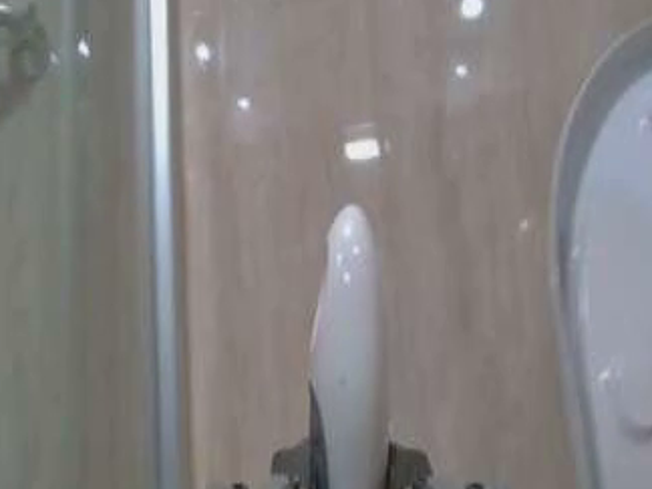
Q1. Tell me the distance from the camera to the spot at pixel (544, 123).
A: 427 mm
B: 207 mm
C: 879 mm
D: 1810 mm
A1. C

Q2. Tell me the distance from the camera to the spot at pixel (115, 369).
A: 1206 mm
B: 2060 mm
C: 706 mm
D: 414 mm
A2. C

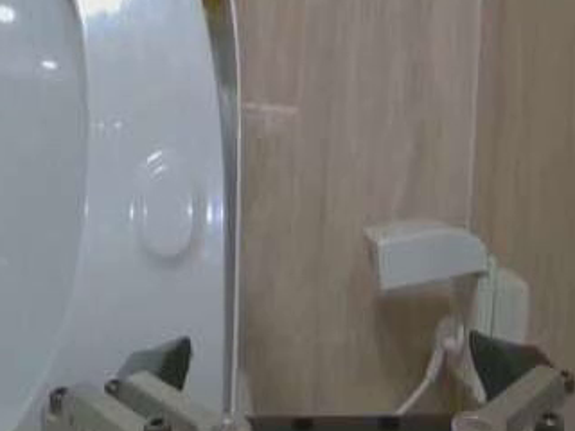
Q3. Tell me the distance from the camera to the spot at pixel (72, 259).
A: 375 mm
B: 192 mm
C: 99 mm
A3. A

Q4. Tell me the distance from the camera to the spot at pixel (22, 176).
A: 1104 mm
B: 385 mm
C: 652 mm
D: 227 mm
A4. B

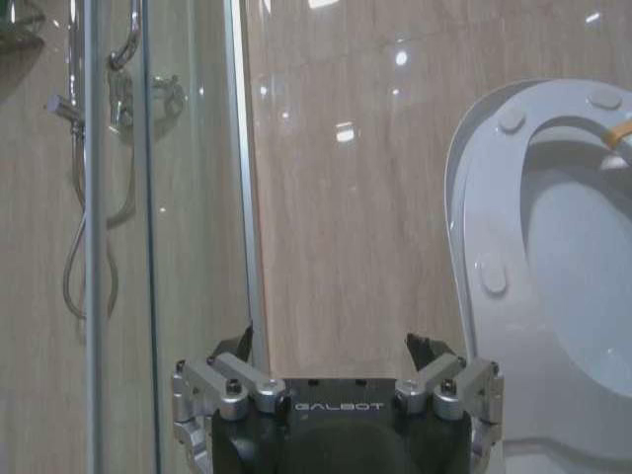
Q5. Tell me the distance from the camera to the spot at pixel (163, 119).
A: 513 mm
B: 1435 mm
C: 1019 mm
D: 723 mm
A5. A

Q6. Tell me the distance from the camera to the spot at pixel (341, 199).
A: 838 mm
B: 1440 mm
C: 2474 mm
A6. A

